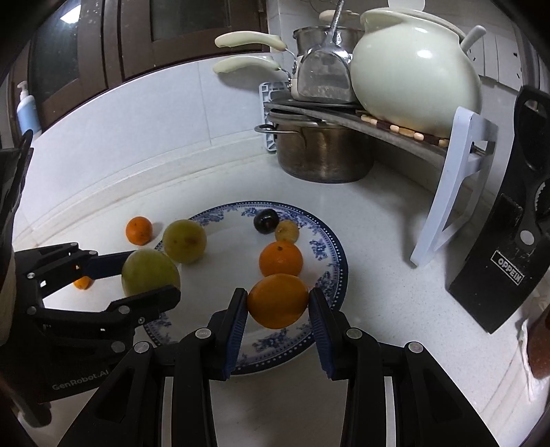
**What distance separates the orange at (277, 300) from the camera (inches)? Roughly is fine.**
4 inches

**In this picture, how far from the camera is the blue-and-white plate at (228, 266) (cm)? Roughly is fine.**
21 centimeters

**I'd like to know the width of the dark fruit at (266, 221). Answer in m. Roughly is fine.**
0.03 meters

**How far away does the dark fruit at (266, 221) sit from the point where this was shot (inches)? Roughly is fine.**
9 inches

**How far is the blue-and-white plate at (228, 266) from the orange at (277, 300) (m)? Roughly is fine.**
0.12 meters

